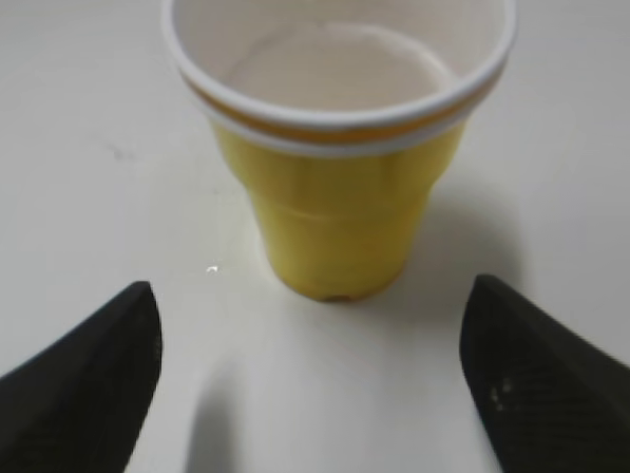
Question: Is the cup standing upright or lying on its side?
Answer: The cup is standing upright.

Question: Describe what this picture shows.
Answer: A yellow cup with a white rim and white inside stands on a pale surface, with two dark gripper fingers reaching in from the lower corners.

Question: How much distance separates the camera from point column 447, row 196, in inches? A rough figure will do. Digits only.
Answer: 7

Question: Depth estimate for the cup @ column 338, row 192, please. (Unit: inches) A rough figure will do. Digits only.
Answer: 4

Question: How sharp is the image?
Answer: Soft and somewhat blurry.

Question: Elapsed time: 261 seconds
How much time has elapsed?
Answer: 261 seconds

